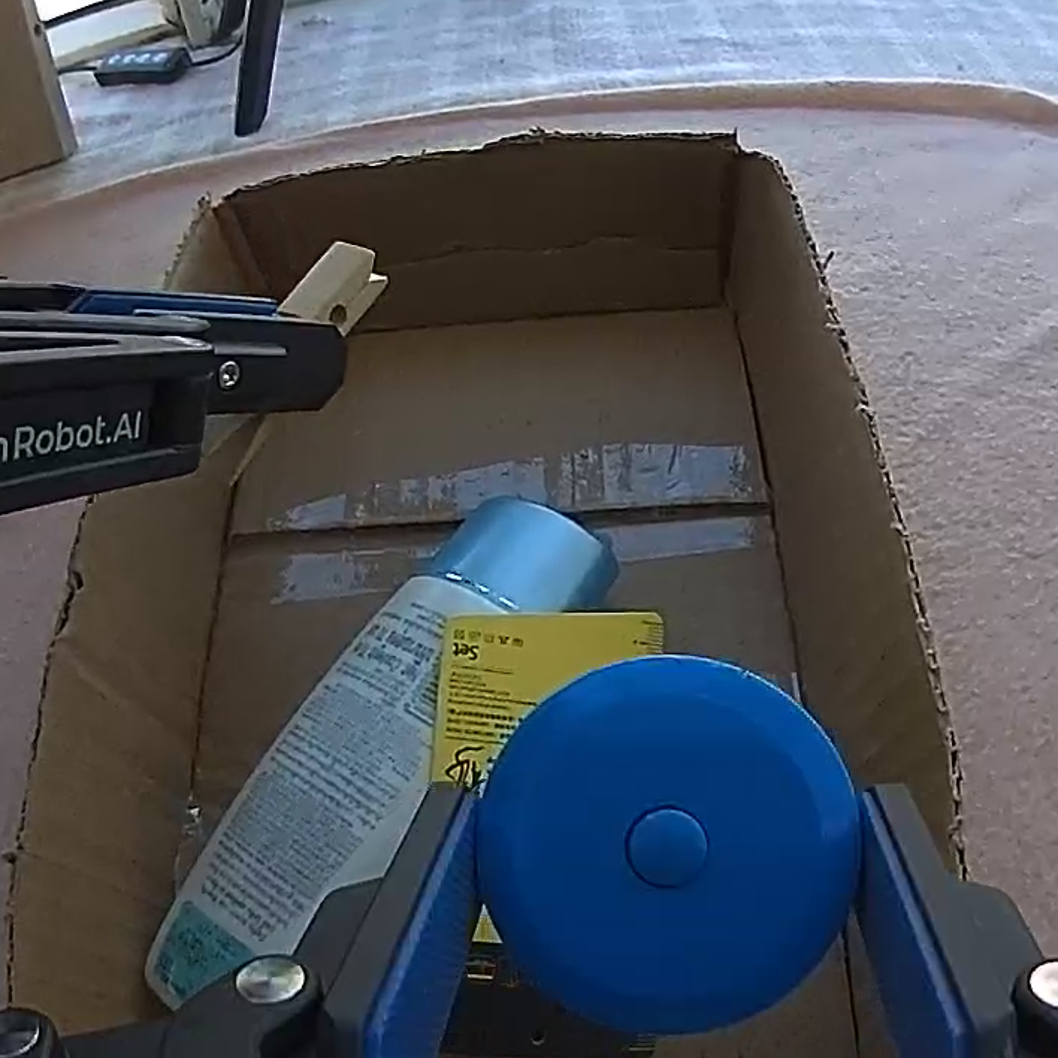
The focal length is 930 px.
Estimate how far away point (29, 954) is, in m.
0.129
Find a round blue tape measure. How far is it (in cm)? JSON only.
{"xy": [667, 843], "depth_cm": 10.3}
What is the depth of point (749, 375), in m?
0.267
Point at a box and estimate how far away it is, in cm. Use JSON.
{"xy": [852, 426], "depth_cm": 19.3}
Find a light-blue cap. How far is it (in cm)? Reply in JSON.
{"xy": [508, 561], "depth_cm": 20.7}
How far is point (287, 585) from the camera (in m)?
0.235
